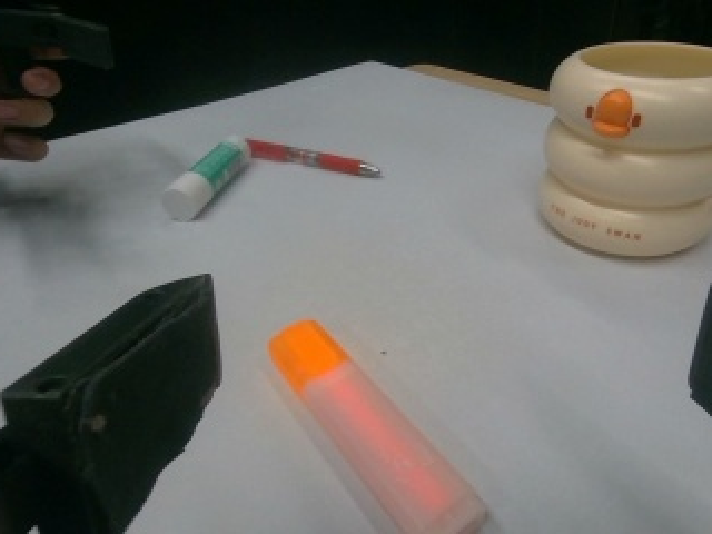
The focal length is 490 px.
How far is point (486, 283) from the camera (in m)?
0.266
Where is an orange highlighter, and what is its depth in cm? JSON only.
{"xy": [430, 501], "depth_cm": 15.4}
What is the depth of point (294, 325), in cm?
22.1
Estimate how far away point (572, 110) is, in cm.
25.1
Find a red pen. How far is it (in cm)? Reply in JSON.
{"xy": [268, 150], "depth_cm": 41.3}
